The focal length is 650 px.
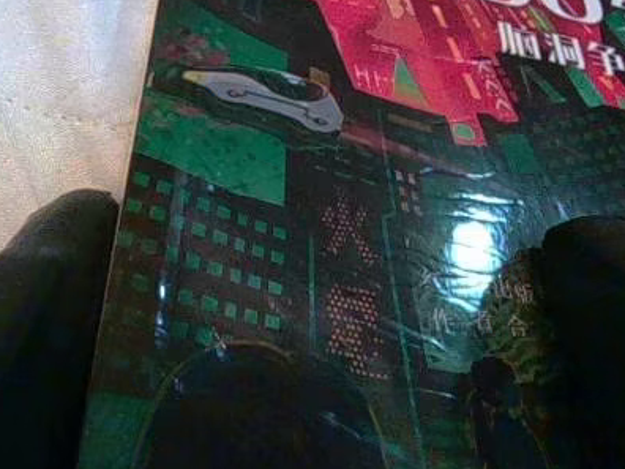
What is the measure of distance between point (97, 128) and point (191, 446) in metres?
0.055

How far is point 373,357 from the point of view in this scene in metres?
0.087

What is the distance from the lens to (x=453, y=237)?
99mm

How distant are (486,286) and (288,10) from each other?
0.056 metres

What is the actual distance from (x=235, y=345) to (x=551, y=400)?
4.5cm

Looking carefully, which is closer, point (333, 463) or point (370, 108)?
point (333, 463)

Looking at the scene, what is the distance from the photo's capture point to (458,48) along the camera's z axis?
0.116 meters

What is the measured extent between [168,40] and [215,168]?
0.081ft

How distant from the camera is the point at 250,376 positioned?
80mm

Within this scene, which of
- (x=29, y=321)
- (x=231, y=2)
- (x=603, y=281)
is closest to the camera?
(x=29, y=321)

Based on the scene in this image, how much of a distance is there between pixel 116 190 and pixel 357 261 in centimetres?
3.9

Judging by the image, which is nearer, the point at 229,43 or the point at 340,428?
the point at 340,428

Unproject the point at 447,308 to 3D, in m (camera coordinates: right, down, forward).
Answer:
(0.019, 0.011, 0.094)

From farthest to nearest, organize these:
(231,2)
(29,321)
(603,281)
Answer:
(231,2) → (603,281) → (29,321)

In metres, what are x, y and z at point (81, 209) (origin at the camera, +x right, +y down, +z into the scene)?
(-0.031, -0.003, 0.085)

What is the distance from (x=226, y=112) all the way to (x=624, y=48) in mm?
84

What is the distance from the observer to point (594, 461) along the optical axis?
0.090m

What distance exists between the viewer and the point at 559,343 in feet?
0.318

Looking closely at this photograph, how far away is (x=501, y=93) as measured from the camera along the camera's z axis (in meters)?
0.114

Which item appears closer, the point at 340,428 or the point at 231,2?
the point at 340,428

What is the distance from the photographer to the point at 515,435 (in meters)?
0.089

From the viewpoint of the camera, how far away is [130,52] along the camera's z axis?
11.2 centimetres

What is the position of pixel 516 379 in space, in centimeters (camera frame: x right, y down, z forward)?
(2.8, 2.0, 9.2)
